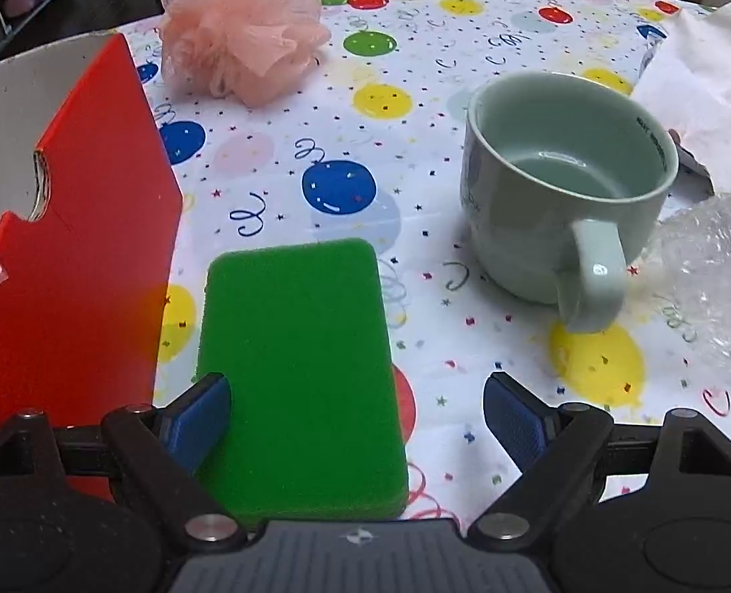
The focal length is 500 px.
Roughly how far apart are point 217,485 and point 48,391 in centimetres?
5.6

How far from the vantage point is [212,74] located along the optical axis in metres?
0.306

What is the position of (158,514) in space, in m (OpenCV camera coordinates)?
(-0.031, 0.034, 0.066)

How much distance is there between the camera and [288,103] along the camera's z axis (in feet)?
1.027

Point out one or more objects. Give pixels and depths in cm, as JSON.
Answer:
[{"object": "red box", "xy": [84, 245], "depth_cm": 14.9}, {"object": "tabletop", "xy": [363, 152], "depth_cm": 27.5}, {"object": "green sponge", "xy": [300, 371], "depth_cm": 16.0}]

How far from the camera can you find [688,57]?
0.261m

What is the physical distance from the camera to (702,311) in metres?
0.198

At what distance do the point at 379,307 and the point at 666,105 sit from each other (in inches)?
8.65

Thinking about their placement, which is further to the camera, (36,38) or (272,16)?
(36,38)

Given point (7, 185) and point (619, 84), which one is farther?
point (619, 84)

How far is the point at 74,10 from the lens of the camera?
8.707ft

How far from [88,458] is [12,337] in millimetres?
48

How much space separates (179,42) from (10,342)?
0.256 m

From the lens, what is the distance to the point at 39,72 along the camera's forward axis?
183 mm

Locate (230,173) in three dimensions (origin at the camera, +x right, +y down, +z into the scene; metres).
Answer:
(-0.077, -0.070, 0.271)

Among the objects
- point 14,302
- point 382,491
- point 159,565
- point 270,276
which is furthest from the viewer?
point 270,276

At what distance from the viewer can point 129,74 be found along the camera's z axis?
0.603 ft

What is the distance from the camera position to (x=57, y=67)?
183mm
